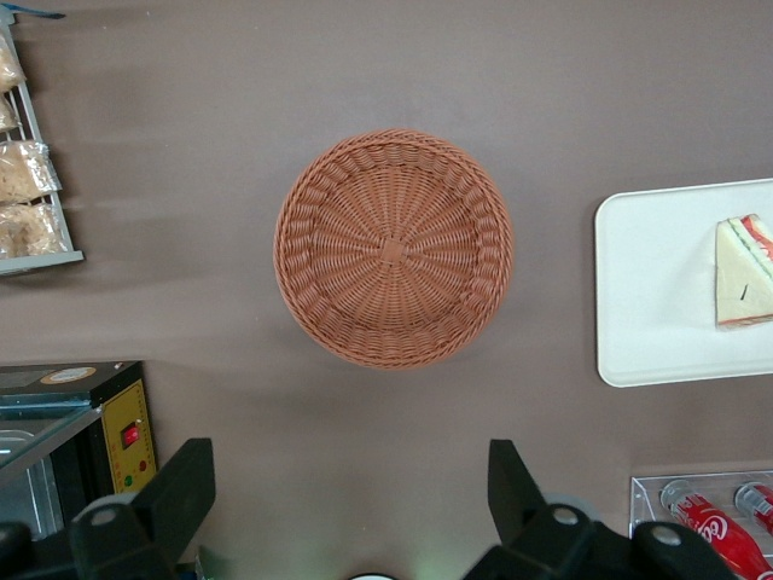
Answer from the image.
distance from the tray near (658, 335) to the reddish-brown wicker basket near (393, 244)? 15.2 inches
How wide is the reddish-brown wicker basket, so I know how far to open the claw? 11.4 inches
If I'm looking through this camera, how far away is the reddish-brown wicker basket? 24.2 inches
